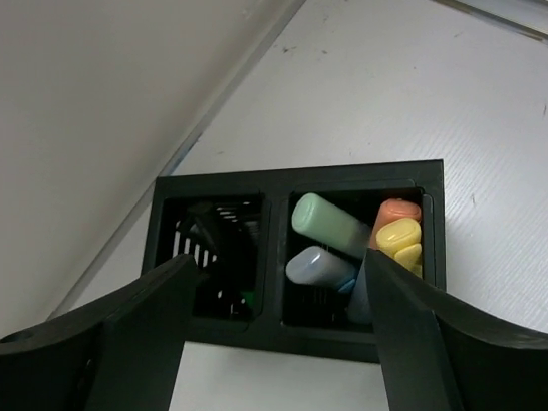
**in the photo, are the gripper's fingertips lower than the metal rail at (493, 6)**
yes

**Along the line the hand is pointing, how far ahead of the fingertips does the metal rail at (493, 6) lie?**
roughly 11.7 in

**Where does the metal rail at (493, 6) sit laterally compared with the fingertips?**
7.5 in to the right

